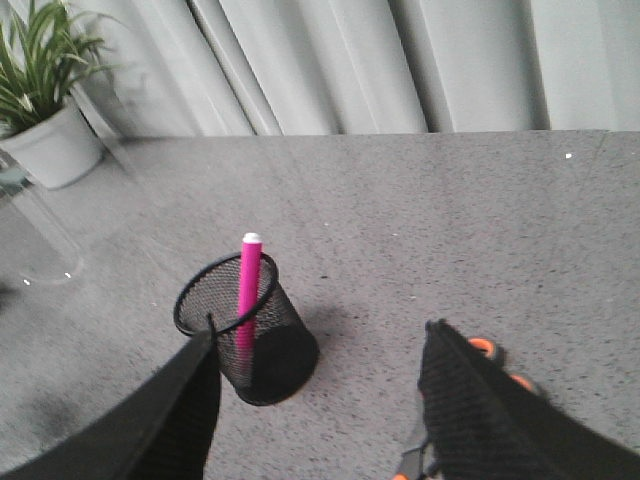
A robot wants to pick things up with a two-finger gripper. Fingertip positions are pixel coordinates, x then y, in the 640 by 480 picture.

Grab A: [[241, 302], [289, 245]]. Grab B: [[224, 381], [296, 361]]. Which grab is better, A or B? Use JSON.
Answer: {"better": "A", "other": "misses"}

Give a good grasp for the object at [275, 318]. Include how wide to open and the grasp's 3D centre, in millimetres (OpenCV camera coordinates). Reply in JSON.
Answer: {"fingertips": [[228, 294], [292, 276]], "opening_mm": 56, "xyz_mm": [-50, 44, 383]}

